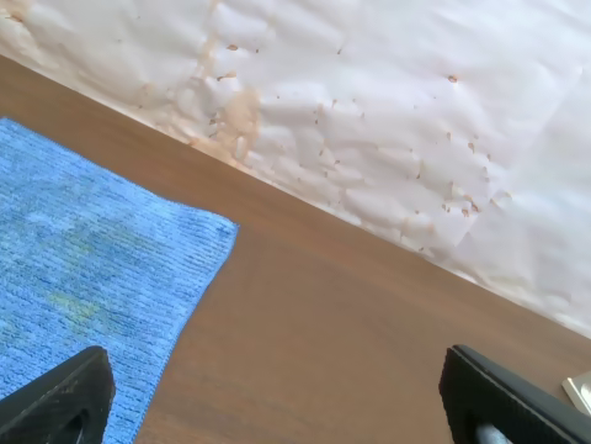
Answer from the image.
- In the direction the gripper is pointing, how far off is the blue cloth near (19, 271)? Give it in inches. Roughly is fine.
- 7 in
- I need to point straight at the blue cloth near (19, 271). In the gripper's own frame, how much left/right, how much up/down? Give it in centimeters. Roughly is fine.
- left: 20 cm; down: 9 cm
